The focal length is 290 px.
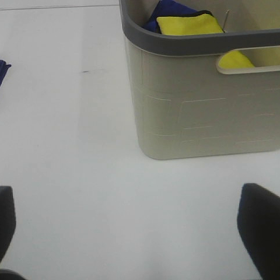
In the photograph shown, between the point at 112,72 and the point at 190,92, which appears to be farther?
the point at 112,72

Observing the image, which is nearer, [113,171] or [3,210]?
[3,210]

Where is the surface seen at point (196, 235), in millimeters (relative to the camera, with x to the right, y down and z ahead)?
(67, 115, 362)

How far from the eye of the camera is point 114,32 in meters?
0.619

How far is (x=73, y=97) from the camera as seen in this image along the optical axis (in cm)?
50.1

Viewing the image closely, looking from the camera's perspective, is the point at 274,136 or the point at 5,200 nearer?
the point at 5,200

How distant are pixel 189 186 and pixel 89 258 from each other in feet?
0.517

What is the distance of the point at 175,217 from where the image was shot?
1.230 feet

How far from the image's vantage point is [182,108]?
322 millimetres

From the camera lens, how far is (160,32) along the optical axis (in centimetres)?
49.1

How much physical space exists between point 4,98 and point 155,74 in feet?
1.091

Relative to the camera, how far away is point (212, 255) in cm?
34.8

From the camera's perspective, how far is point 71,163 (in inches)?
16.56

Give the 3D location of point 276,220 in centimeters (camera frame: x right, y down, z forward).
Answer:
(4.4, 2.6, 9.8)

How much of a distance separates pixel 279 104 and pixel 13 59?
47.9 centimetres

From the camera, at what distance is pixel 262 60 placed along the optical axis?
0.463m

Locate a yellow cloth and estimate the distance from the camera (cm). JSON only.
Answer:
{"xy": [192, 24], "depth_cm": 49.2}

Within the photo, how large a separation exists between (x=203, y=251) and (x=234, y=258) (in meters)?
0.035
